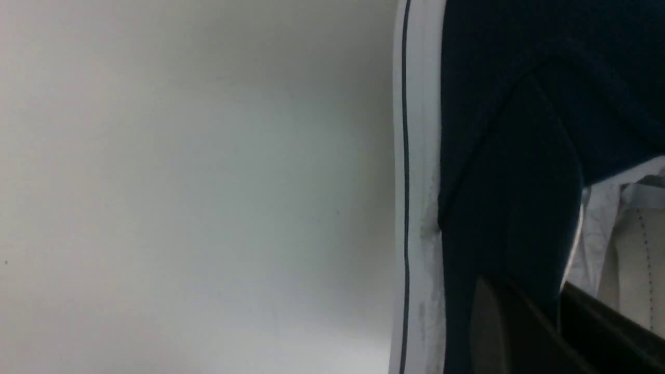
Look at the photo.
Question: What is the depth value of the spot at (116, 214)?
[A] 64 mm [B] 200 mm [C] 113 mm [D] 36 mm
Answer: [B] 200 mm

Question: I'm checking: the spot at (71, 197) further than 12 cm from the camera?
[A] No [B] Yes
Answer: [B] Yes

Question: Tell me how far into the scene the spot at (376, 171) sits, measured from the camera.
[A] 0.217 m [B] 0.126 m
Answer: [A] 0.217 m

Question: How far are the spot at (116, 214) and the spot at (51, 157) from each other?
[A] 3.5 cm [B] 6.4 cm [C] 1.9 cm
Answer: [A] 3.5 cm

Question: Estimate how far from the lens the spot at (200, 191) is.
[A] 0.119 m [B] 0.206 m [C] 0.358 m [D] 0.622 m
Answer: [B] 0.206 m

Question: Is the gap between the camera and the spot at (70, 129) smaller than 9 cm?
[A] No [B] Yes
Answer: [A] No

